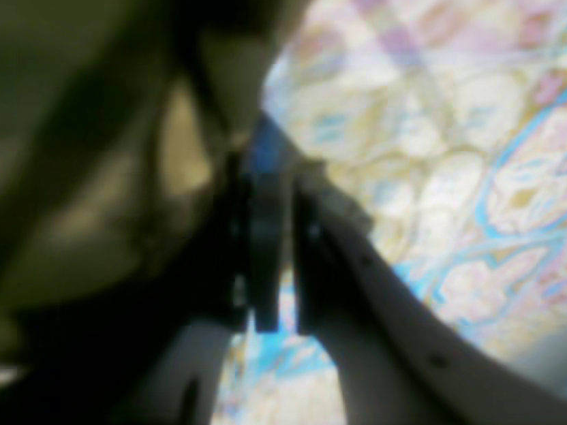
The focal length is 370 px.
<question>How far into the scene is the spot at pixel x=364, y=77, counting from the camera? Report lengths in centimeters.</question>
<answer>11 centimeters.</answer>
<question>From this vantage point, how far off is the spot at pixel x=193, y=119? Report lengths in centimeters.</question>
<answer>10 centimeters.</answer>
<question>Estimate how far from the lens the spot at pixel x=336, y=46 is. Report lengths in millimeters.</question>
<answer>102 millimeters.</answer>
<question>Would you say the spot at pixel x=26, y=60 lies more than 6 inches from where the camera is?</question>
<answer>No.</answer>
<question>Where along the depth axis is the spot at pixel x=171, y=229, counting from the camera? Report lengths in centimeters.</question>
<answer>12 centimeters.</answer>
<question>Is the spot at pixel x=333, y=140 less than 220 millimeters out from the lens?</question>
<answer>Yes.</answer>
